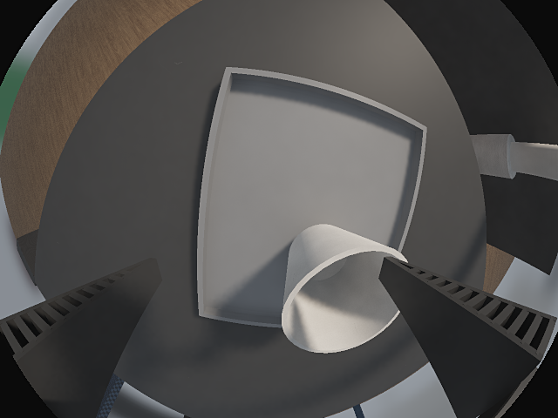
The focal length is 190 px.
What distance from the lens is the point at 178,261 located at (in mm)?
164

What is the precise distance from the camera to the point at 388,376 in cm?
26.3

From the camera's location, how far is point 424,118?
0.486 ft

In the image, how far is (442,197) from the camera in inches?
6.68

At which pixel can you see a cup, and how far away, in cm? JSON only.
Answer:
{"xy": [336, 291], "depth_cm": 15.2}

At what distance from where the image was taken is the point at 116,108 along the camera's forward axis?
0.125 m

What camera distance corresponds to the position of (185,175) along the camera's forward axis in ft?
0.484

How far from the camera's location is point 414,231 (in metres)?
0.175

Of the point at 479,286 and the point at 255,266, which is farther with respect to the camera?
the point at 479,286

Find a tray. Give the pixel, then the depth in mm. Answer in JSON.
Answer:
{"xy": [295, 184], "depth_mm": 153}

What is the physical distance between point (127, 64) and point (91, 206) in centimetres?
16.6

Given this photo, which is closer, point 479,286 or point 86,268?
point 86,268

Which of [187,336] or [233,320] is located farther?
[187,336]

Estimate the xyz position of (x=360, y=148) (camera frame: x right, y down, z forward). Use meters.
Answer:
(0.071, -0.053, 0.149)

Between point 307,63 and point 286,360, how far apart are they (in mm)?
353

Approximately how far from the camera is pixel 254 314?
17.9cm

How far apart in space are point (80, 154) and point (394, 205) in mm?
356

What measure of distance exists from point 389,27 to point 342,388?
603 mm

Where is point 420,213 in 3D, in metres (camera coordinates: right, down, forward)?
(0.159, 0.005, 0.171)
